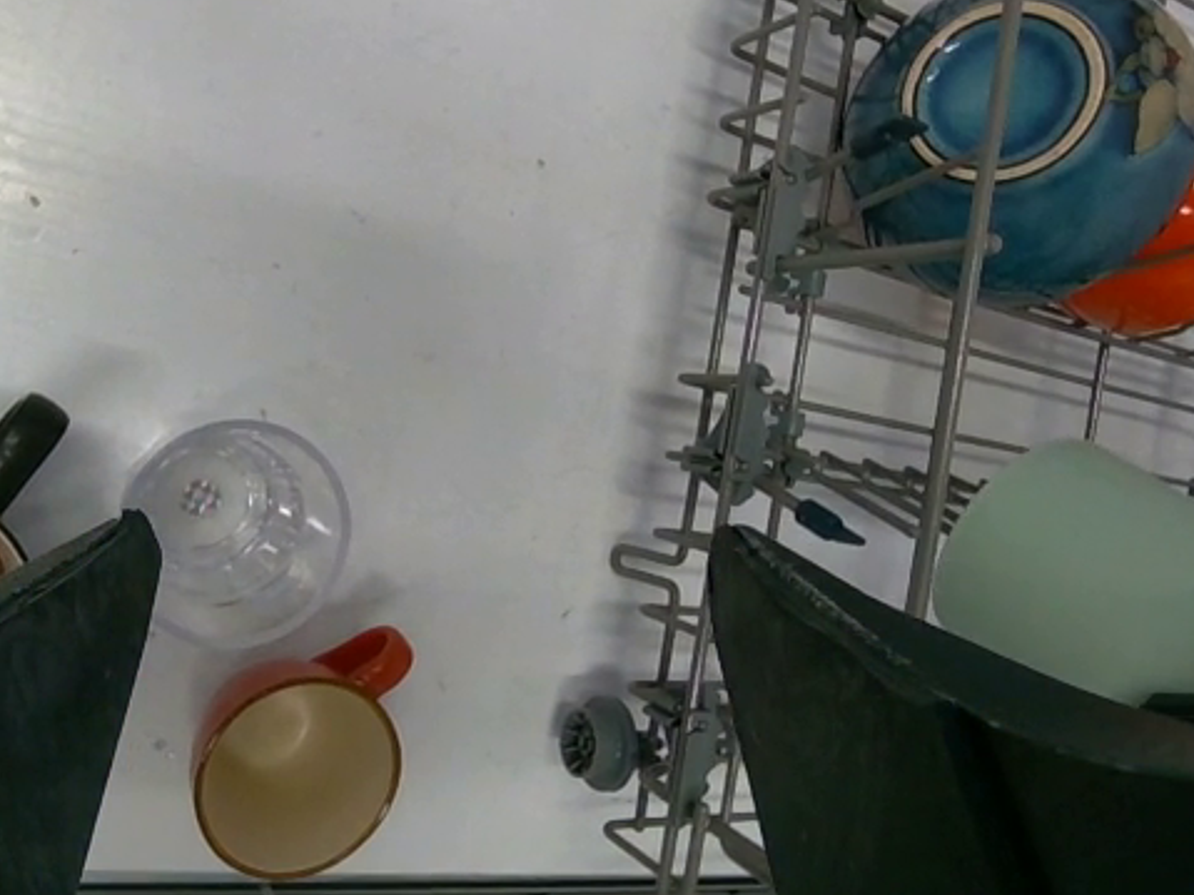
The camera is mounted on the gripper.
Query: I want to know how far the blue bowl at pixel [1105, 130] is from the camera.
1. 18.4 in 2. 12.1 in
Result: 2.
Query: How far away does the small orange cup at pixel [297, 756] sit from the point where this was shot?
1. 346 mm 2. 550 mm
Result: 1.
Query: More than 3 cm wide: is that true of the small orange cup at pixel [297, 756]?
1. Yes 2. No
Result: 1.
